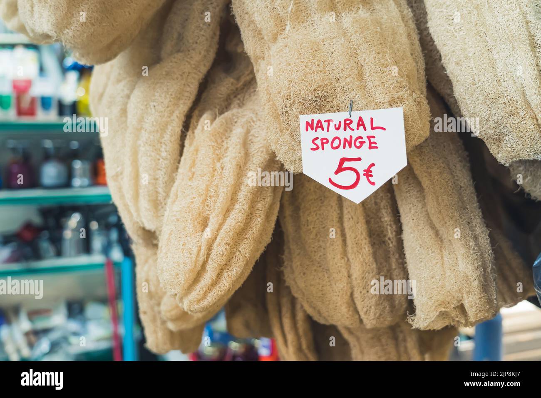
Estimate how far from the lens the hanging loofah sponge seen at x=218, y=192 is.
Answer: Roughly 77.1cm.
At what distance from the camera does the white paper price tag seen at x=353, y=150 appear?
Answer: I'd say 73.4cm.
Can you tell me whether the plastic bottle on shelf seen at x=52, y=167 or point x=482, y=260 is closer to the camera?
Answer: Point x=482, y=260 is nearer the lens.
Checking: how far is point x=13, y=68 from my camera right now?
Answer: Roughly 179.1cm.
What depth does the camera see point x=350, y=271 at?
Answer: Estimated at 82.2cm.
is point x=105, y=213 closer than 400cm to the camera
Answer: yes
